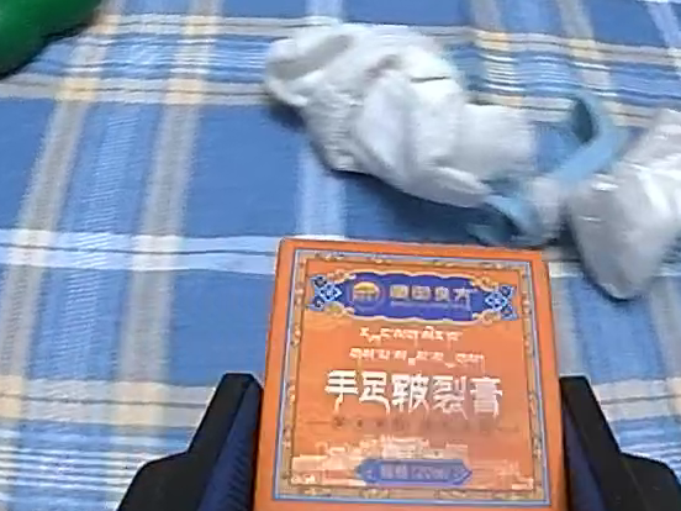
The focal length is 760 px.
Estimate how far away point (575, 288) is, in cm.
22.3
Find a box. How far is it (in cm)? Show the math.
Position in the image: (412, 394)
Opposite edges: (264, 404), (558, 420)
Span in the image = sqrt((558 - 264)^2 + (420 - 404)^2) = 294 px
Real span ≈ 4.3 cm
Distance from the camera = focal length * real span / span in the image = 760 * 4.3 / 294 = 11.1 cm
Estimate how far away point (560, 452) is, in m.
0.103
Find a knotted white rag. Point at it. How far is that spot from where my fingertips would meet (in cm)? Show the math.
Where the fingertips would meet: at (413, 397), depth ≈ 13.1 cm
Knotted white rag: at (378, 99), depth ≈ 21.6 cm
Ahead = object depth - fingertip depth = 21.6 - 13.1 = 8.5 cm
Right of the fingertips ≈ -1.0 cm
Down from the fingertips ≈ -6.4 cm
Straight-line distance = sqrt(ahead^2 + right^2 + down^2) = sqrt(8.5^2 + (-1.0)^2 + (-6.4)^2) = 10.7 cm
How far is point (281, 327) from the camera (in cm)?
11.1
